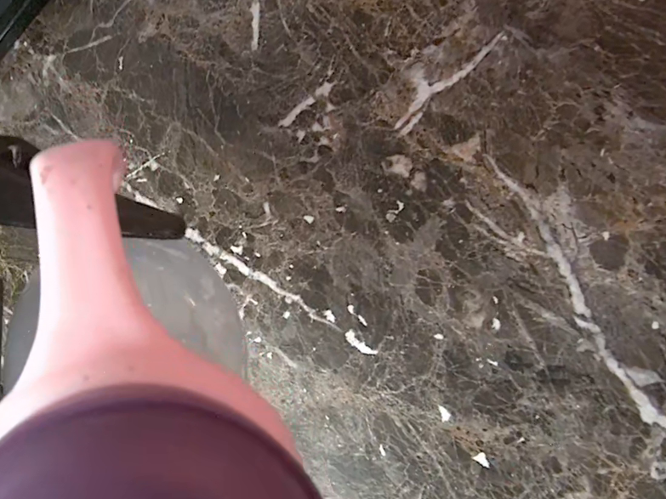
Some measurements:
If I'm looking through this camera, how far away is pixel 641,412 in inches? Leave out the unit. 13.6
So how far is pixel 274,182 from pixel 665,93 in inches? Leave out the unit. 7.8
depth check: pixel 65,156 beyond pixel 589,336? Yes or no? no
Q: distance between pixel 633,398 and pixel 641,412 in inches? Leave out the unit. 0.3
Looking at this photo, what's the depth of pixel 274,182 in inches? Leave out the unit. 15.4
